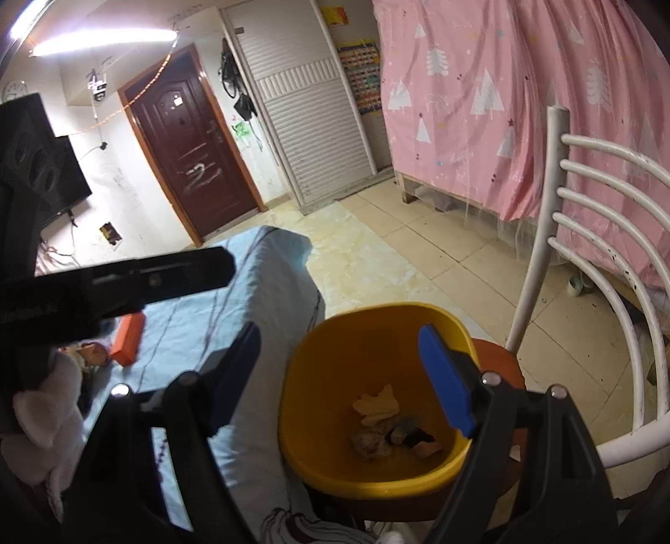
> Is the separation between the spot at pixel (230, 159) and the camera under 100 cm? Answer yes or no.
no
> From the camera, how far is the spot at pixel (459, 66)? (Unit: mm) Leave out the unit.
833
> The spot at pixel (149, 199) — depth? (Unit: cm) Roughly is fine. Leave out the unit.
207
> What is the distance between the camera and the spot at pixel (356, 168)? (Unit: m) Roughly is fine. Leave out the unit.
2.14
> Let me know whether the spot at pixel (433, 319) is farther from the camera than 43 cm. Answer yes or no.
no
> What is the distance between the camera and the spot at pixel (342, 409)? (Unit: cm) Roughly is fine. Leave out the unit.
38
